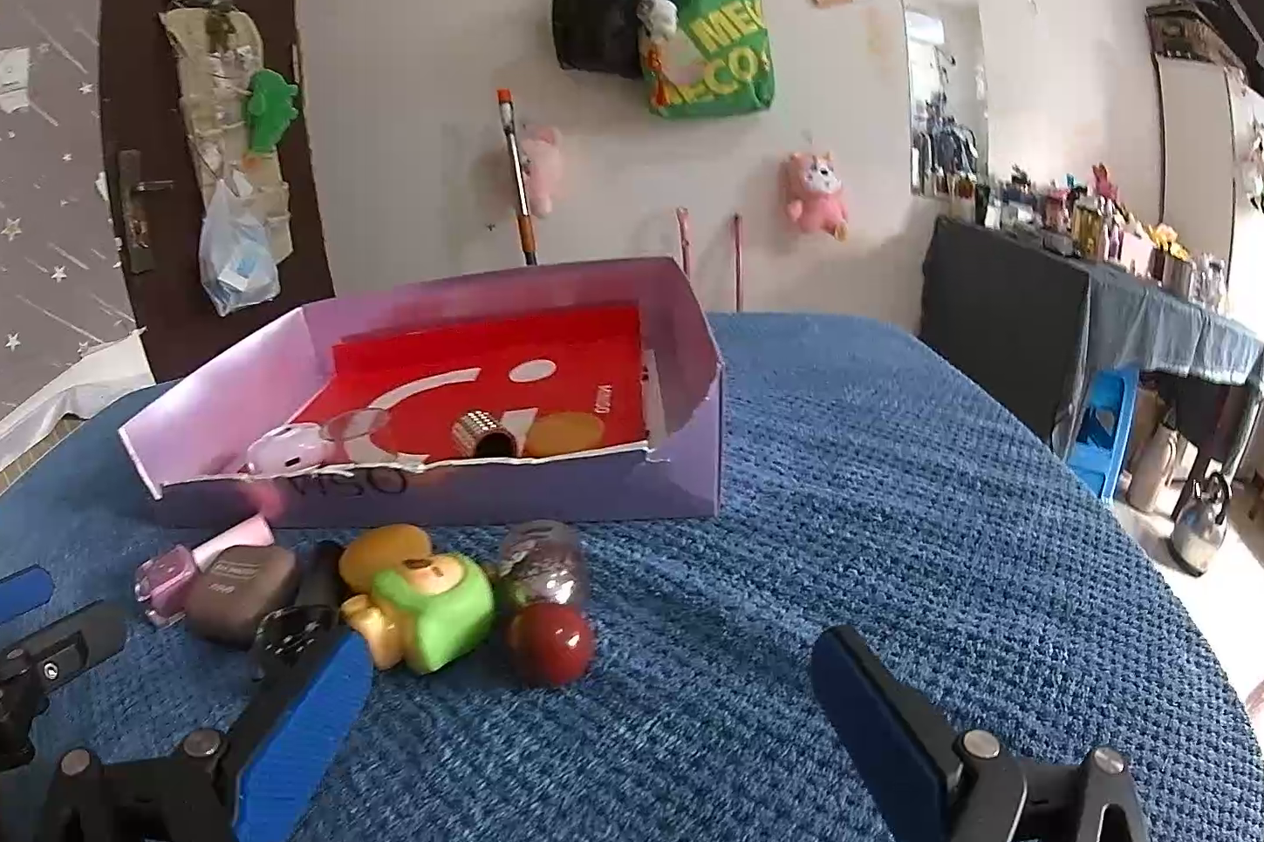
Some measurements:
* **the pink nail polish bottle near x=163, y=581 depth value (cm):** 18.1
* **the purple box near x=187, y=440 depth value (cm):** 26.8
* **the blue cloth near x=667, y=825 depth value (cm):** 11.3
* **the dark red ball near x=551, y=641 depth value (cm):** 14.8
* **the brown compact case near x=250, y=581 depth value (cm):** 18.0
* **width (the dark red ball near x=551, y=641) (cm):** 2.6
